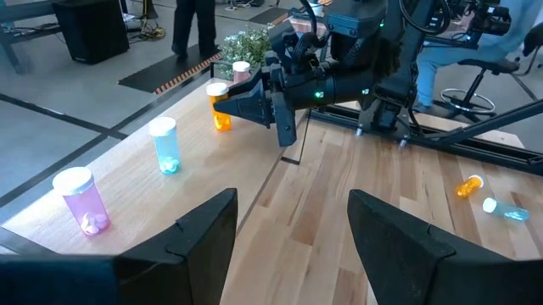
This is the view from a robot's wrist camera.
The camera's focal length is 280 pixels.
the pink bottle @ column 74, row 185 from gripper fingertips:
192 millimetres
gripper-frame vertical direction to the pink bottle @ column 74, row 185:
down
